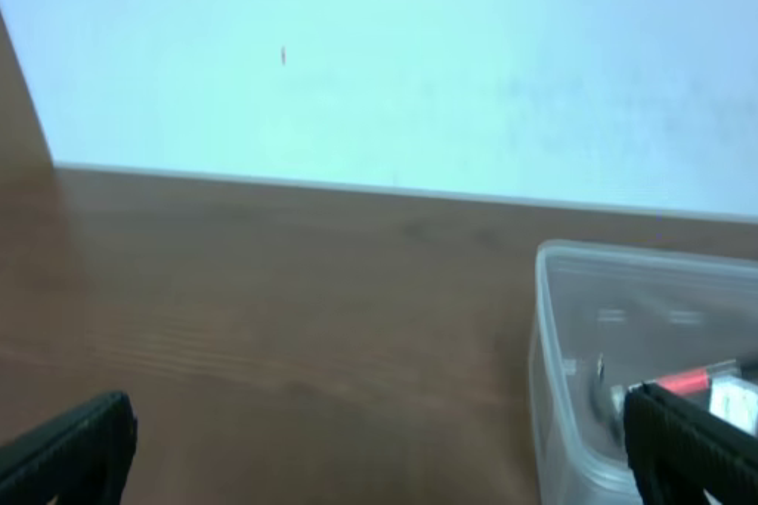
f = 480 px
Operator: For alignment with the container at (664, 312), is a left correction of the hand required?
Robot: no
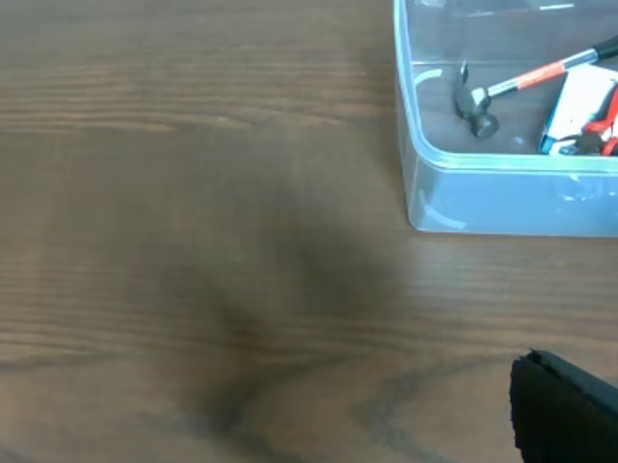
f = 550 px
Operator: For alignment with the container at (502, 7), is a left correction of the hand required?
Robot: no
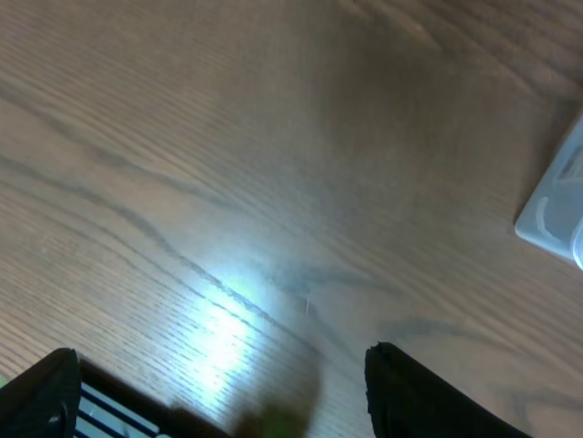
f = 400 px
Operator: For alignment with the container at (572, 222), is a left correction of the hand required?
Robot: no
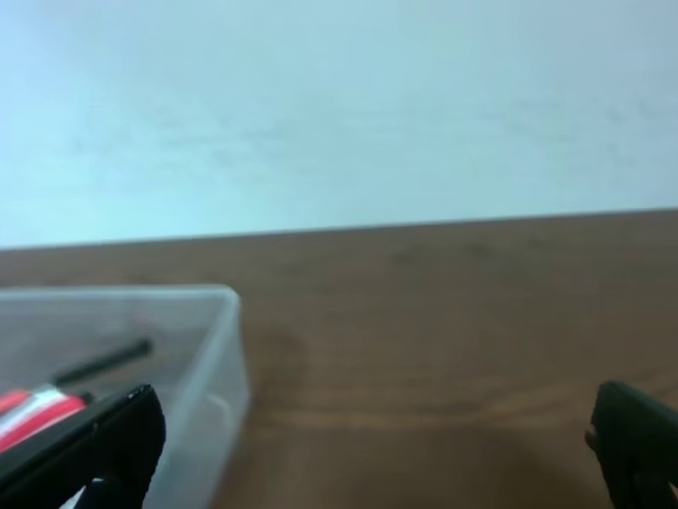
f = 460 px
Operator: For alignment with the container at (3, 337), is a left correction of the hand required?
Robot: yes
